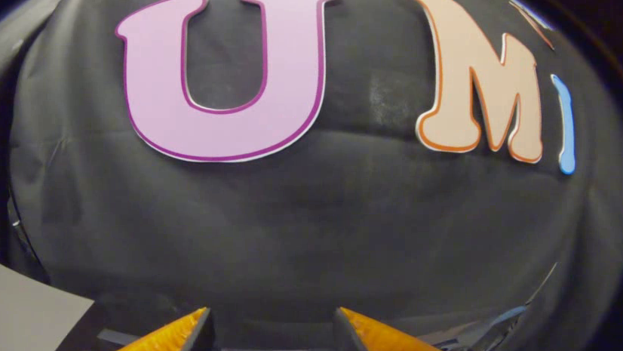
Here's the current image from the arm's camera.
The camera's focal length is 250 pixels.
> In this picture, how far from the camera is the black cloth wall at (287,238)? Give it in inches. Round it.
about 12 inches
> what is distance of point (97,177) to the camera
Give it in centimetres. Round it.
about 29 centimetres
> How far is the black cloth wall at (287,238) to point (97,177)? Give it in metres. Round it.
about 0.32 metres
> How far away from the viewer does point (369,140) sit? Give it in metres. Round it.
about 0.28 metres
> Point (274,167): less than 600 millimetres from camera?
yes
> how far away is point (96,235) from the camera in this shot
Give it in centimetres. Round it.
about 30 centimetres
